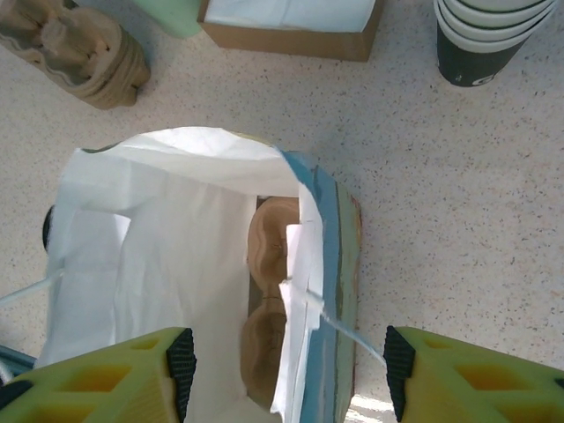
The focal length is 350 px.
Is the stacked cups at (479, 77) less or more of a hazard to an arm working on the right side of the view than to one on the left? Return JSON.
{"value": "more"}

If the left and right halves of the photo were swapped, would the paper cups at (493, 35) end up in the left half? Return JSON.
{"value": "yes"}

Sweeping a ruler's edge bottom-to-top across the picture, which object does it meet first, the carrier at (269, 242) or the stacked cups at (479, 77)? Return JSON.
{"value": "the carrier"}

Where would you grab the stacked cups at (479, 77), its left or right side, to pull it in toward the middle of the image? Return JSON.
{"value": "left"}

Which word wrongly describes where the paper cups at (493, 35) is relative to the carrier at (269, 242), left or right? Return JSON.
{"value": "left"}

